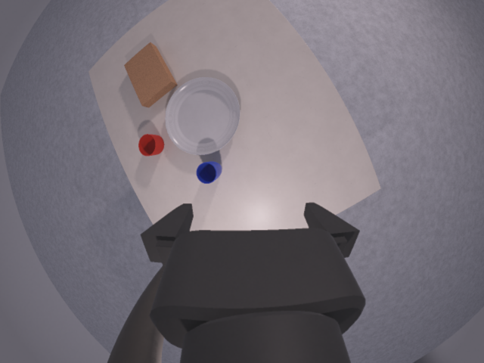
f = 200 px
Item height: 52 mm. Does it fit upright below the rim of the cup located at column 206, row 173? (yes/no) Yes.
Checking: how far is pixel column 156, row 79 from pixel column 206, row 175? Approximately 336 mm.
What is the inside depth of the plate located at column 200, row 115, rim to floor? Approximately 22 mm.
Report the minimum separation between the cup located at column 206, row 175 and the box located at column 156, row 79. Approximately 263 mm.
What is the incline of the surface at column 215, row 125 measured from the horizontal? Approximately 0 deg.
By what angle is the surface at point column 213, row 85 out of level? Approximately 31 deg.
